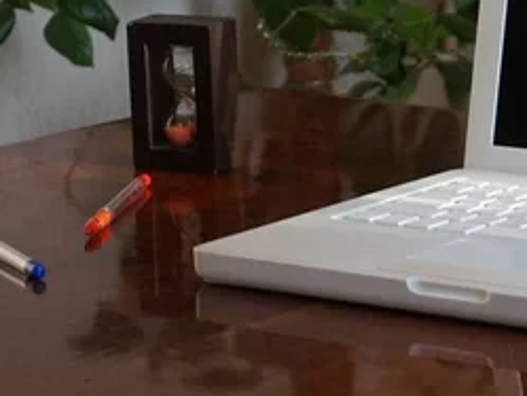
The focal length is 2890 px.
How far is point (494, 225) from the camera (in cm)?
139.5
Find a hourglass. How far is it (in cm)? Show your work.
Pixel: (183, 92)
Edges: (180, 18), (183, 170)
Size in the image = √((183 - 180)² + (170 - 18)²) = 152 px
Physical size ≈ 8.5 cm
Depth = focal length × physical size / size in the image = 2890 × 8.5 / 152 = 161.6 cm
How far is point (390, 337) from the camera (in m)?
1.273
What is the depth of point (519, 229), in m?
1.386
